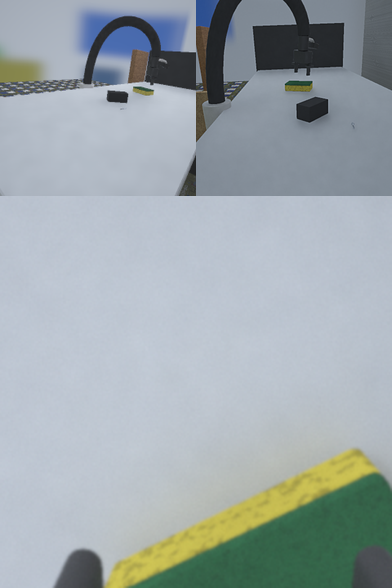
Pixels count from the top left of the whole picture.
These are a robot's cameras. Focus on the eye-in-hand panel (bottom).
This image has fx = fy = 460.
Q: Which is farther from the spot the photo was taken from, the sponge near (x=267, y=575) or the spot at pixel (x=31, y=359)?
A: spot at pixel (x=31, y=359)
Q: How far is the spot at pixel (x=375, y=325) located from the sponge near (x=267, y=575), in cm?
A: 9.1
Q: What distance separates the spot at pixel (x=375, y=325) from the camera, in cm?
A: 16.0
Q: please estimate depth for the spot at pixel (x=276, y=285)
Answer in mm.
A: 160
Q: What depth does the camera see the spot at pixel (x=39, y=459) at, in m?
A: 0.178
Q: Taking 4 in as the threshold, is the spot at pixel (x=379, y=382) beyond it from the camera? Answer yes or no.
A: yes
